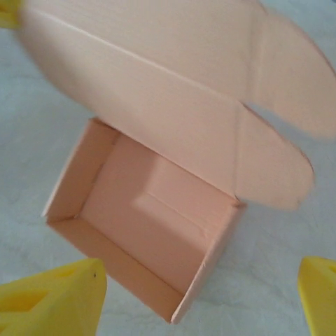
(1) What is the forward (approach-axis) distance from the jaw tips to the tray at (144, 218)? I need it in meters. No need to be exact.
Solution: around 0.15 m
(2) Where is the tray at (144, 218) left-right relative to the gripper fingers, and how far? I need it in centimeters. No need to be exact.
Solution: 5 cm to the left
